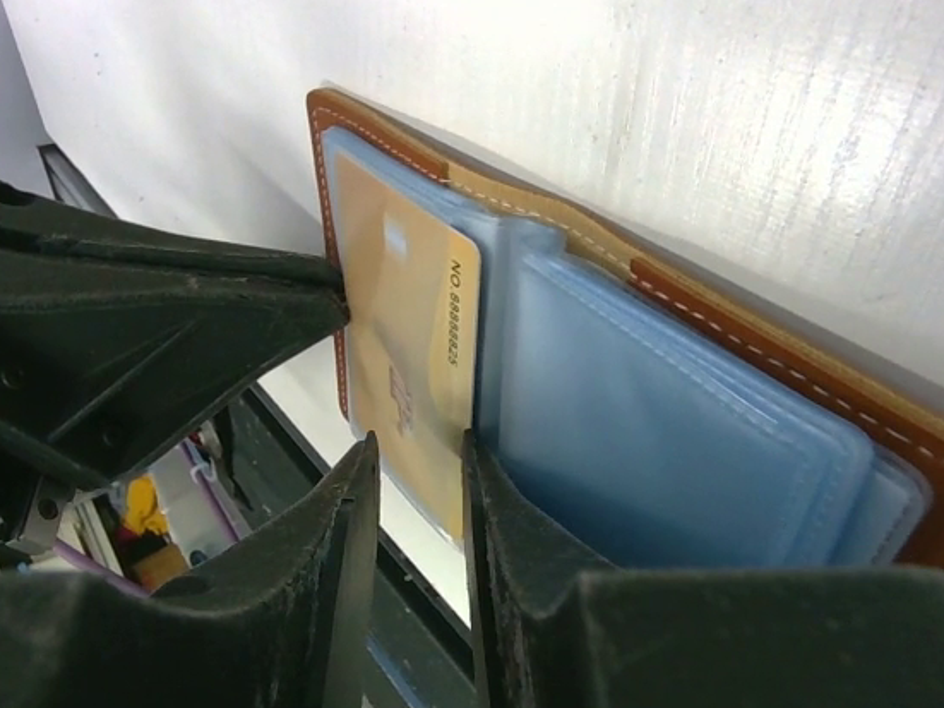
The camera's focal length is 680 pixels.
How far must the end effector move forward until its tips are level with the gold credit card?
1 inch
